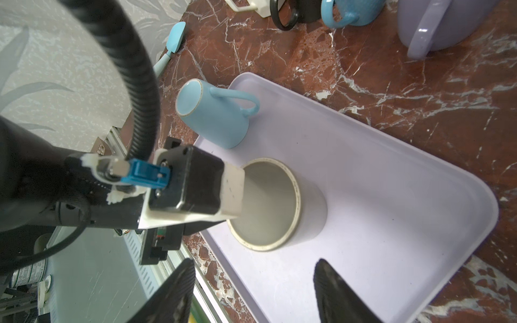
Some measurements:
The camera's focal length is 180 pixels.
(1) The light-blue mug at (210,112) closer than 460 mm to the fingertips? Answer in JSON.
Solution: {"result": true}
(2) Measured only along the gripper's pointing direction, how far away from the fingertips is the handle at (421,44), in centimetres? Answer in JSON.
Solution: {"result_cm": 14.0}
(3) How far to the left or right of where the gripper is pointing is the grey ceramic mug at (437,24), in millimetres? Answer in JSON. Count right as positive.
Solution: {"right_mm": 169}
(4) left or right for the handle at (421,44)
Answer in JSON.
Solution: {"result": "right"}
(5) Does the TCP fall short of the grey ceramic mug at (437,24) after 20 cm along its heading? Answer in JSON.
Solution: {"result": false}
